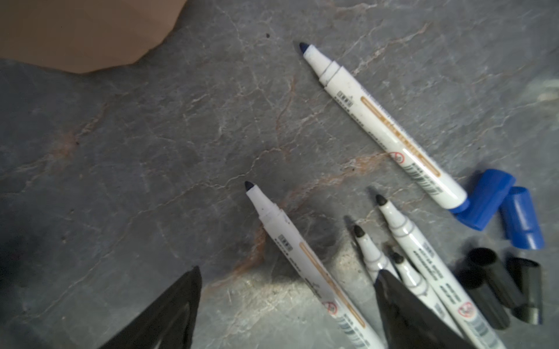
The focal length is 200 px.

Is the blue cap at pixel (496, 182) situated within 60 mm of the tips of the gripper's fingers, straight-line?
nope
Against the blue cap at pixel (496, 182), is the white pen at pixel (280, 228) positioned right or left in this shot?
left
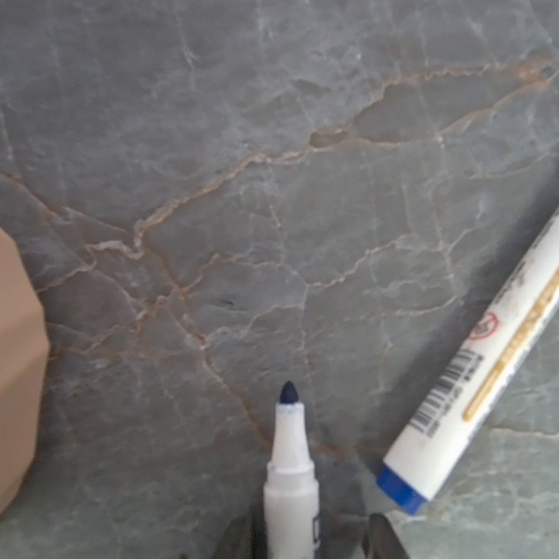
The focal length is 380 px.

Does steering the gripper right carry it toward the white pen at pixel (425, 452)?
yep
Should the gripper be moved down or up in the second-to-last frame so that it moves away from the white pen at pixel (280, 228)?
down
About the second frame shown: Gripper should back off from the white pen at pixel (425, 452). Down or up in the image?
down
